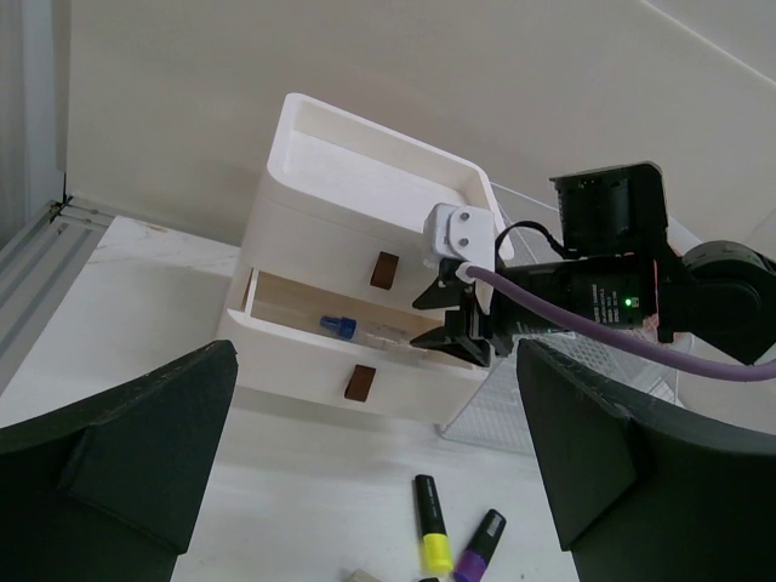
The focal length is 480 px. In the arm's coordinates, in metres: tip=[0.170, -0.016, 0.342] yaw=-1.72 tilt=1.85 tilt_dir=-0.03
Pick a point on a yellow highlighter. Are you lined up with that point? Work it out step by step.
Yellow highlighter: pixel (438, 557)
Going straight down, the gripper lands: below the picture
Error right in the picture ~ 0.198 m
Error up in the picture ~ 0.132 m
Picture right, in the arm's axes = (cos(yaw), sin(yaw)) = (cos(-1.72), sin(-1.72)) = (-0.149, -0.989)
Picture up, in the arm's axes = (-sin(yaw), cos(yaw)) = (0.989, -0.149)
Move = error right * picture right + error up * picture up = 0.198 * (-0.149, -0.989) + 0.132 * (0.989, -0.149) = (0.101, -0.215) m
Target = tip + move = (0.170, -0.016) + (0.101, -0.215) = (0.271, -0.231) m
Length of the move = sqrt(0.101**2 + (-0.215)**2) = 0.238 m
Lined up (within 0.02 m)? 0.238 >= 0.02, so no
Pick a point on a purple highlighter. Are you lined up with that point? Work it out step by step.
Purple highlighter: pixel (473, 564)
Going straight down, the gripper lands: below the picture
Error right in the picture ~ 0.236 m
Error up in the picture ~ 0.131 m
Picture right, in the arm's axes = (cos(yaw), sin(yaw)) = (cos(-1.72), sin(-1.72)) = (-0.149, -0.989)
Picture up, in the arm's axes = (-sin(yaw), cos(yaw)) = (0.989, -0.149)
Move = error right * picture right + error up * picture up = 0.236 * (-0.149, -0.989) + 0.131 * (0.989, -0.149) = (0.094, -0.253) m
Target = tip + move = (0.170, -0.016) + (0.094, -0.253) = (0.264, -0.269) m
Length of the move = sqrt(0.094**2 + (-0.253)**2) = 0.270 m
Lined up (within 0.02 m)? 0.270 >= 0.02, so no
